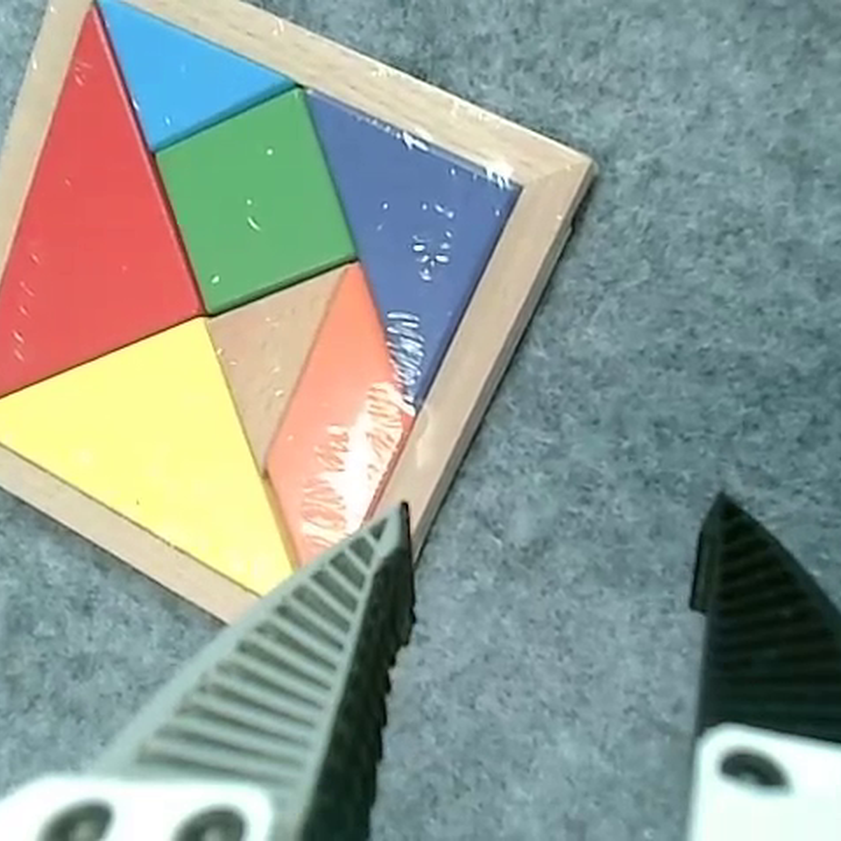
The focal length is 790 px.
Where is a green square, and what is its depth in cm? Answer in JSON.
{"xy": [247, 183], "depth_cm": 15.4}
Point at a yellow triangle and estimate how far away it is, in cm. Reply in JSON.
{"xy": [139, 428], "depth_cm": 16.7}
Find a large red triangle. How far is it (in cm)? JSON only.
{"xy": [97, 279], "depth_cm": 16.4}
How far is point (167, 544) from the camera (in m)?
0.170
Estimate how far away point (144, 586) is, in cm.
18.3
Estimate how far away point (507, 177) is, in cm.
14.4
